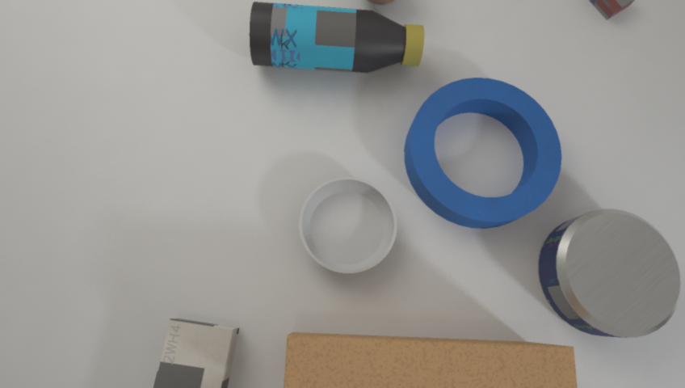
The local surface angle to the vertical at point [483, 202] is 90°.
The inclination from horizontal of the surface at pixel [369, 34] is 20°.
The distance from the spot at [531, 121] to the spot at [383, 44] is 12 cm.
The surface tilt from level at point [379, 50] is 52°.
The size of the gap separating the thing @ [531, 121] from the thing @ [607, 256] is 2 cm.
